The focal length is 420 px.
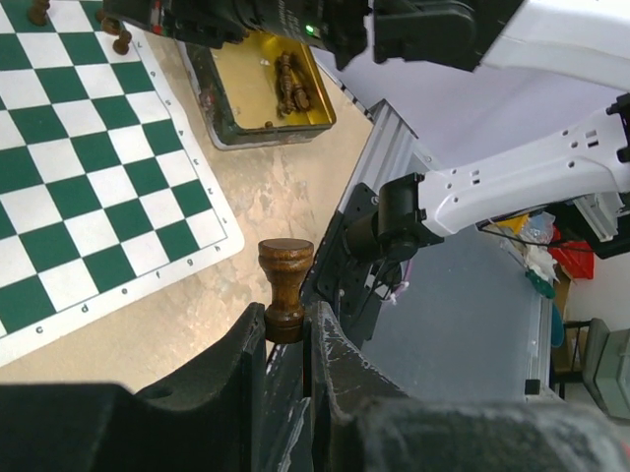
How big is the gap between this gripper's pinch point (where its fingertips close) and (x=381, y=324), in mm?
466

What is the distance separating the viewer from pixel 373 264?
0.593m

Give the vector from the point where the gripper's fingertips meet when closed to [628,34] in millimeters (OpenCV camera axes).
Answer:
(190, -143, 97)

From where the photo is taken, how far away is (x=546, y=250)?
3.069 ft

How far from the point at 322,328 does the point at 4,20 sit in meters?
0.468

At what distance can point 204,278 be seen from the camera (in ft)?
1.485

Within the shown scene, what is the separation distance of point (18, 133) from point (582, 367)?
2.325 m

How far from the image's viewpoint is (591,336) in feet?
6.753

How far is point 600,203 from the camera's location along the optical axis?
1.225m

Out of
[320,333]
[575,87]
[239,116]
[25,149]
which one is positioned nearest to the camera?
[320,333]

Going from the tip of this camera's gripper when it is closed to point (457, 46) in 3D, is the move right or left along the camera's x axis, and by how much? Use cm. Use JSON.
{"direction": "right", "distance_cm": 8.7}

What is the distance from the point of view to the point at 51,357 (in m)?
0.347

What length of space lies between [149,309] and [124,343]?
1.51 inches

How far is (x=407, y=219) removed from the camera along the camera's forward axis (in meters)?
0.473

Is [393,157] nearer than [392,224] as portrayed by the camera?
No

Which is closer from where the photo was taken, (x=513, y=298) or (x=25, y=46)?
(x=25, y=46)

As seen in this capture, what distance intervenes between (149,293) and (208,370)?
356mm

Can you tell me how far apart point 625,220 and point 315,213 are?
111.6cm

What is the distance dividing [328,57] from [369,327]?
450mm

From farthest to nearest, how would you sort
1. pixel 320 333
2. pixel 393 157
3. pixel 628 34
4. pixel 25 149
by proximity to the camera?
1. pixel 393 157
2. pixel 25 149
3. pixel 628 34
4. pixel 320 333

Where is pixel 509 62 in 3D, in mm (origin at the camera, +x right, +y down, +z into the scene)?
(118, -106, 256)

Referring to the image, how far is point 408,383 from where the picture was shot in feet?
1.940

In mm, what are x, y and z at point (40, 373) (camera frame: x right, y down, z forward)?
(-223, 112, 340)

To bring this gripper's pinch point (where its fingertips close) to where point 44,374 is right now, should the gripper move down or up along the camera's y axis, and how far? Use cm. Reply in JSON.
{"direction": "down", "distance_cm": 8.6}

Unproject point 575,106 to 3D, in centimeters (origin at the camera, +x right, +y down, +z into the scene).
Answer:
(38.9, -19.3, 62.7)

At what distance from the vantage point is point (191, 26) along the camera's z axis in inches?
11.55

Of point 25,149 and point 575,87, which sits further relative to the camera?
point 575,87
